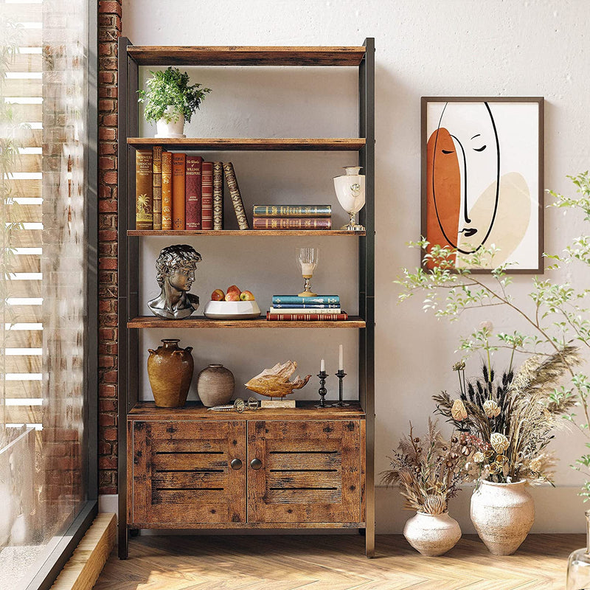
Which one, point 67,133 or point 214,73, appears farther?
point 214,73

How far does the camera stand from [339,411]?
8.98ft

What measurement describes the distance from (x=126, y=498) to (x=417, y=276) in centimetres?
146

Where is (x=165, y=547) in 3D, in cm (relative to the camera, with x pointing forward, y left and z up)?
(285, 56, -109)

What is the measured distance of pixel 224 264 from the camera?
3016 millimetres

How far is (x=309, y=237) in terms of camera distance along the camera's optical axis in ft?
9.94

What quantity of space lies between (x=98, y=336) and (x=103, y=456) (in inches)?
21.3

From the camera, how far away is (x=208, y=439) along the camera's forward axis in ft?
8.71

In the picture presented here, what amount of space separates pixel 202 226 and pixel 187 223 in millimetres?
62

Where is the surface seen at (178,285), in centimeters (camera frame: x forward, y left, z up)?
(273, 48, 4)

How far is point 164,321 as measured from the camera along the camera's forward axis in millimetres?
2699

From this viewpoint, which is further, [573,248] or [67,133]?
[573,248]

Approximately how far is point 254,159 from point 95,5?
93 centimetres

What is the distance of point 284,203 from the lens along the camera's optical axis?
9.86 ft

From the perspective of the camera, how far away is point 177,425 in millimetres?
2652

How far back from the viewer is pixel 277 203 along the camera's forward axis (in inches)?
118

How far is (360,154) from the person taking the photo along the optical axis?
2.96 m

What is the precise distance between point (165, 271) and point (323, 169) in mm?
868

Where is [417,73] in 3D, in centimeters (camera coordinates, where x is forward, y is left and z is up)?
(299, -56, 101)

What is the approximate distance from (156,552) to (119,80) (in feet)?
6.46

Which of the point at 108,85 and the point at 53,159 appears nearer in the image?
the point at 53,159
